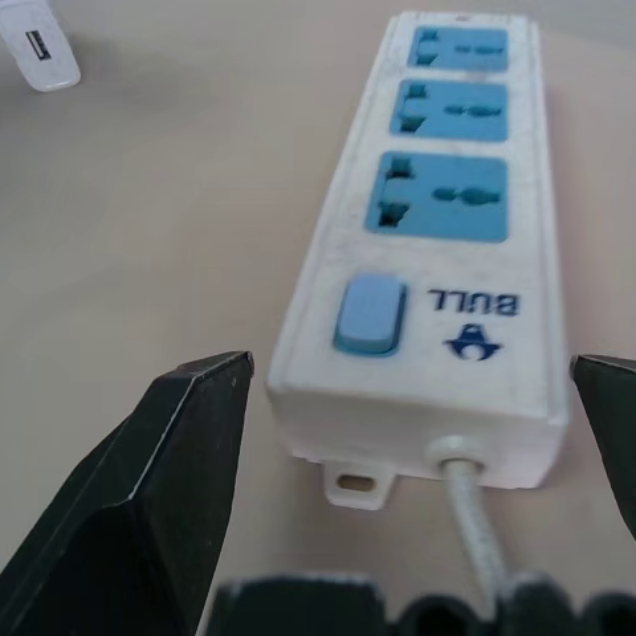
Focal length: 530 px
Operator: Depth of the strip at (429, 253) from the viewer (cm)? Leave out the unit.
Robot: 13.1
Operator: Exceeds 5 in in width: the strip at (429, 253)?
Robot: nope
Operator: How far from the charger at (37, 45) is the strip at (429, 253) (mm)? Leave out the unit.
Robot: 217
